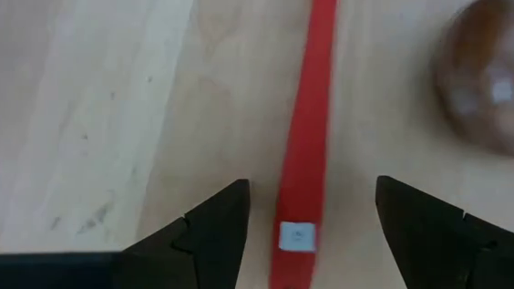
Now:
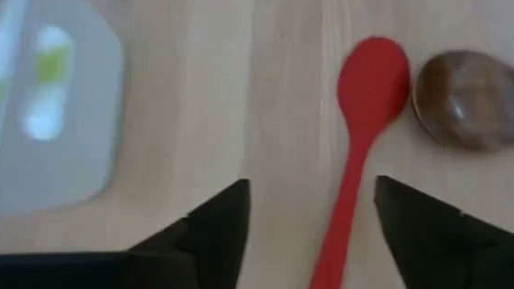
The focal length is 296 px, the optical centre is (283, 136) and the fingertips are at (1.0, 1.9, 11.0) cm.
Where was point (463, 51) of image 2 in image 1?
out of view
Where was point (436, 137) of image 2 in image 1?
[460, 123]
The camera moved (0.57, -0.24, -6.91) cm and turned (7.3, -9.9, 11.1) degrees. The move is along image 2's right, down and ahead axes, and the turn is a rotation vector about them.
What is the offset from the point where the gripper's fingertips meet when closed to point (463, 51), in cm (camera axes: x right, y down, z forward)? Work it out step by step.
Same point in image 1: out of view, so can't triangulate
Depth by eye ≈ 17.0 cm
Right of the camera ≈ 10.5 cm
Down from the camera ≈ -4.9 cm
Offset = (right, down, depth) - fingertips = (10.5, -4.9, 17.0) - (1.0, 1.9, 11.0) = (9.5, -6.8, 6.0) cm
Between the fingers? no
